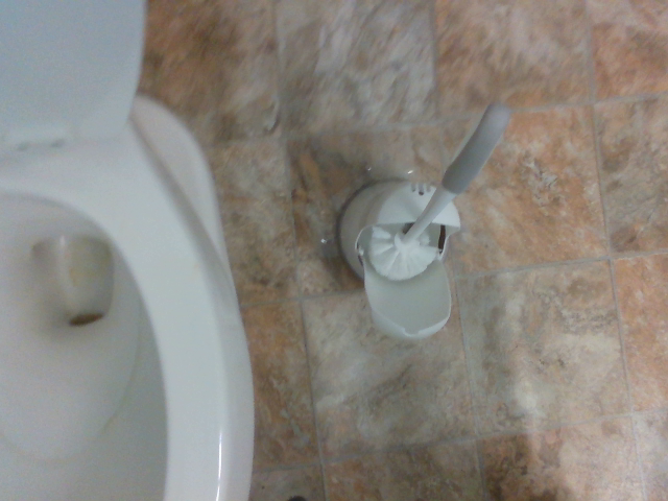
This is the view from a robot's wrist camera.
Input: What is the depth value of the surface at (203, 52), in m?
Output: 0.791 metres.
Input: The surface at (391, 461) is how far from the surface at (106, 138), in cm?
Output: 57.6 centimetres.
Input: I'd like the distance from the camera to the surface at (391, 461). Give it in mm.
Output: 784 millimetres.
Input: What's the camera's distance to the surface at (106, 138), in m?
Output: 0.352 metres.
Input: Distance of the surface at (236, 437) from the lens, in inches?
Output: 16.3 inches.
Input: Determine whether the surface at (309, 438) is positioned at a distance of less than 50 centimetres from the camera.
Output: No.
